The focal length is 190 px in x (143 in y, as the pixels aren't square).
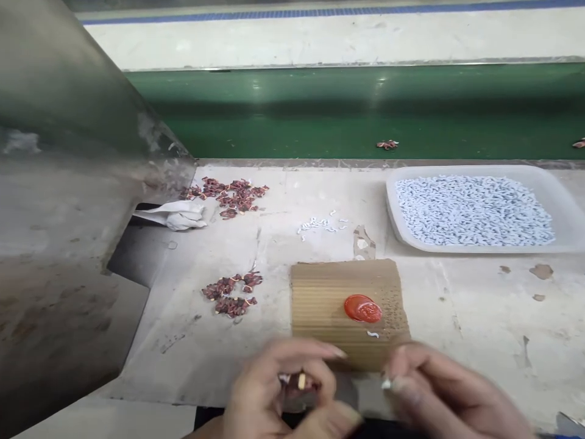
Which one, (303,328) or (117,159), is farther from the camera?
(303,328)

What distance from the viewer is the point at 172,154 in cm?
27.4

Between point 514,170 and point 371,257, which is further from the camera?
point 514,170

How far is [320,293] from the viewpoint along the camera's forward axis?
245mm

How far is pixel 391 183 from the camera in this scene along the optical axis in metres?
0.27

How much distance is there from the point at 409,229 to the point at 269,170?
24.7 cm

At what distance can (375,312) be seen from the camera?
0.21 meters

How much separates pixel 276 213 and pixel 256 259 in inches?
3.88

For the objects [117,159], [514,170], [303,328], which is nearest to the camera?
[117,159]

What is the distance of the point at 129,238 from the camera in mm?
286

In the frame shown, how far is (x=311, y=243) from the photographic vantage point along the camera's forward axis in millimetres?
280

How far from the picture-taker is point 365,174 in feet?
1.10

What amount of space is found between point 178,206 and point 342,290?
0.27m

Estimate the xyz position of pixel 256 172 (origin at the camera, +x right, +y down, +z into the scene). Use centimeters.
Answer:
(-6.3, -11.0, 33.8)

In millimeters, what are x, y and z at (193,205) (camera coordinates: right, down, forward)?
(-148, -28, 283)

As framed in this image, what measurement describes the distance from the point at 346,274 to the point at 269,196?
0.19 metres

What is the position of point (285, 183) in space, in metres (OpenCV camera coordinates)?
(-0.013, -0.080, 0.329)

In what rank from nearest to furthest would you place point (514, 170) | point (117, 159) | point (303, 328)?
point (117, 159) < point (303, 328) < point (514, 170)

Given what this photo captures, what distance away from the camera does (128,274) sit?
26.2cm

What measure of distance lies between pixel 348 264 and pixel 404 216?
110 millimetres

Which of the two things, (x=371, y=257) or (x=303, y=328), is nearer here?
(x=303, y=328)

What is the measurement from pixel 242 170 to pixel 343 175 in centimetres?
17.6

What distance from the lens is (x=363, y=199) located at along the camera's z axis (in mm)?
316
